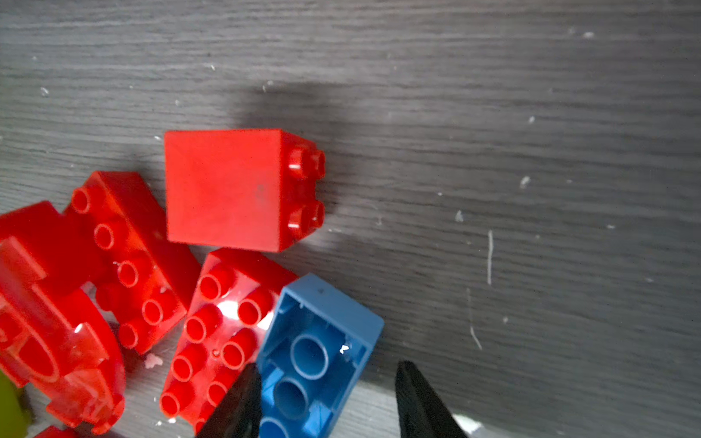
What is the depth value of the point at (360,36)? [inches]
3.8 inches or so.
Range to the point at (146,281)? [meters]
Somewhere near 0.109 meters.
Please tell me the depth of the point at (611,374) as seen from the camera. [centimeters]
Estimated at 9.3 centimeters.
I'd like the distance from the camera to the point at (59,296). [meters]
Close to 0.095 meters.
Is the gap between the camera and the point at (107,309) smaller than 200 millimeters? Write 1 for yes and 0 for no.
1
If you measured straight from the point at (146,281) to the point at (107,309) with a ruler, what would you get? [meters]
Roughly 0.018 meters in a straight line.
